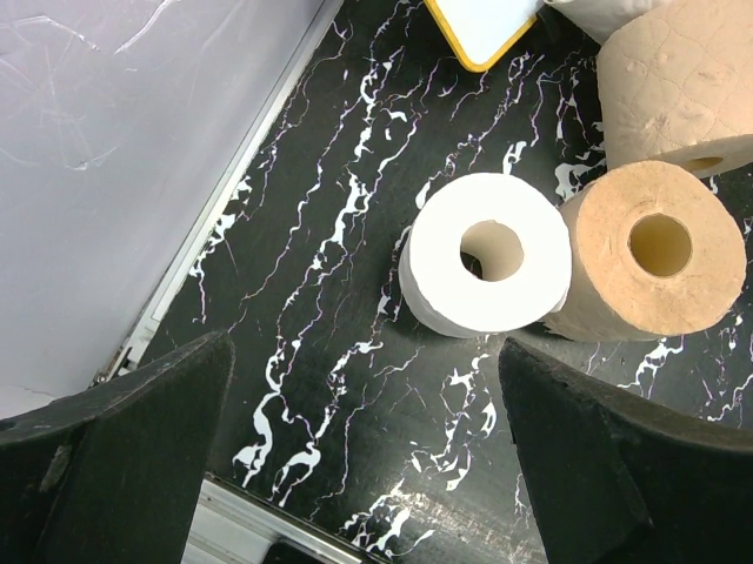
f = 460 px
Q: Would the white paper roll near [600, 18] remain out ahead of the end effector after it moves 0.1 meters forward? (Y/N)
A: Y
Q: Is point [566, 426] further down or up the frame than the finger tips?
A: down
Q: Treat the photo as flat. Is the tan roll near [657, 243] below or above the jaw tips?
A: above
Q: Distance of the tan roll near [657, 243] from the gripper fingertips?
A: 0.256 meters
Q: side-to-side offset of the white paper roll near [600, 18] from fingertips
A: 0.185 meters right
